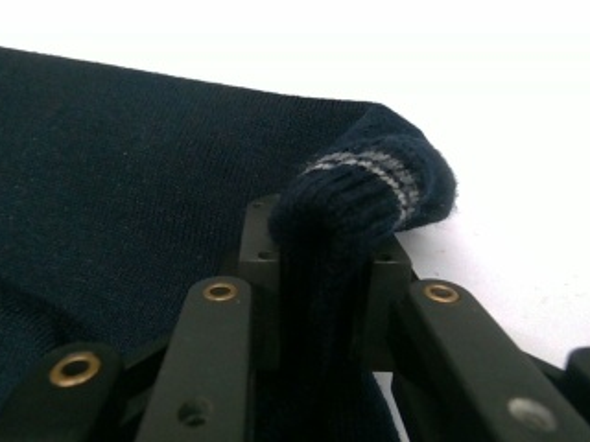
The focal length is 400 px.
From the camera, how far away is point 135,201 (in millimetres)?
145

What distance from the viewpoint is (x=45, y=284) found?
0.466 feet

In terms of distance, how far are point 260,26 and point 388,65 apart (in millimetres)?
58

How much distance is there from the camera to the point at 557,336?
4.93 inches

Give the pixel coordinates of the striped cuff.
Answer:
[378,179]

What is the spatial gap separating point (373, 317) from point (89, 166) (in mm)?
128

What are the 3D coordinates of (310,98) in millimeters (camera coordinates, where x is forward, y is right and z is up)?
(149, 6, 45)

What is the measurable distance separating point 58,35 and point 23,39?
17 mm

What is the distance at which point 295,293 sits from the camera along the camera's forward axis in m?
0.090

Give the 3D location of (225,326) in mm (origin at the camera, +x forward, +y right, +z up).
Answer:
(64, -11, -17)

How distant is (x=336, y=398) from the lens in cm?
9.0

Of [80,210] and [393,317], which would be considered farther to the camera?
[80,210]

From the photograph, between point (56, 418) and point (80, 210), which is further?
point (80, 210)

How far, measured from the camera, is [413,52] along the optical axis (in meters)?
0.166

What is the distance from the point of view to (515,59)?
16.3 cm

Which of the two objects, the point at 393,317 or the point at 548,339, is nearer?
the point at 393,317

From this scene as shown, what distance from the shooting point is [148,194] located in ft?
0.474
